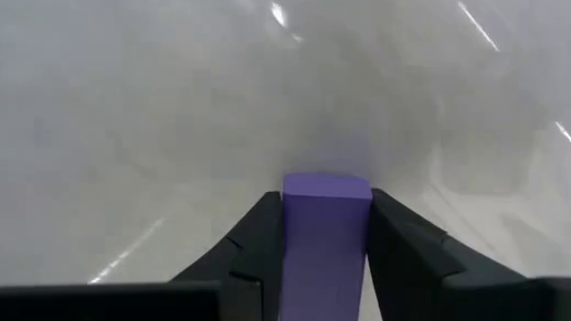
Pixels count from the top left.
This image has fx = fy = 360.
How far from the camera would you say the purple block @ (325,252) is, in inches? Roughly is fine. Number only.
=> 4
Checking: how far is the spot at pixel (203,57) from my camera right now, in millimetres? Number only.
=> 102
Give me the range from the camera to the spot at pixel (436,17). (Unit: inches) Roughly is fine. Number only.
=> 3
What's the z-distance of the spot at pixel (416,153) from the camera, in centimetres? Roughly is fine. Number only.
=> 10
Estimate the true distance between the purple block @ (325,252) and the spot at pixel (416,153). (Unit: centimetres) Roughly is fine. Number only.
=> 4
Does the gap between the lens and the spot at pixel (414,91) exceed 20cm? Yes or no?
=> no
